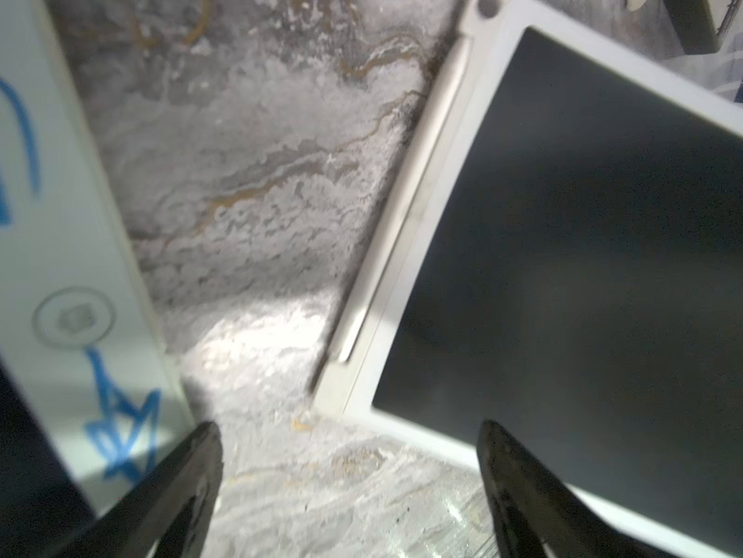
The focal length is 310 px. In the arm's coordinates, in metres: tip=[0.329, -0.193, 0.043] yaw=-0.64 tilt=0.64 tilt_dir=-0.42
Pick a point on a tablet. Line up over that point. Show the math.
Tablet: pixel (611, 242)
Spot straight below the gripper: (304, 384)
Error right in the picture ≈ 0.106 m
Error up in the picture ≈ 0.047 m
Picture right, in the arm's axes = (cos(yaw), sin(yaw)) = (cos(-0.64), sin(-0.64)) = (0.802, -0.597)
Picture up, in the arm's axes = (-sin(yaw), cos(yaw)) = (0.597, 0.802)
Move = error right * picture right + error up * picture up = 0.106 * (0.802, -0.597) + 0.047 * (0.597, 0.802) = (0.113, -0.026) m
Goal = tip + move = (0.329, -0.193) + (0.113, -0.026) = (0.442, -0.219) m
Length of the move = sqrt(0.113^2 + (-0.026)^2) = 0.116 m
Lined up to begin with (within 0.02 m)? 0.116 >= 0.02, so no
